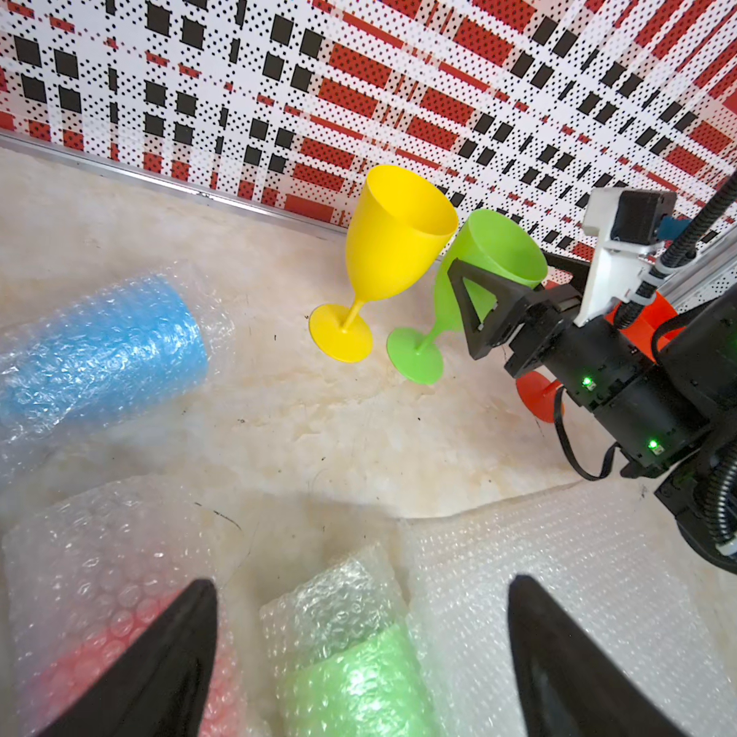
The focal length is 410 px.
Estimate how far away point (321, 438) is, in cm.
37.7
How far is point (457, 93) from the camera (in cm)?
48.3
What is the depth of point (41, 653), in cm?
18.0
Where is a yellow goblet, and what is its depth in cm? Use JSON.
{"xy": [409, 241], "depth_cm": 32.0}
